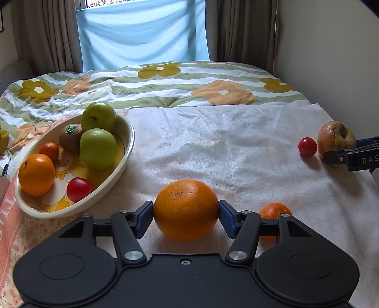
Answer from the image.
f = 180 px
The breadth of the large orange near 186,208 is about five centimetres.
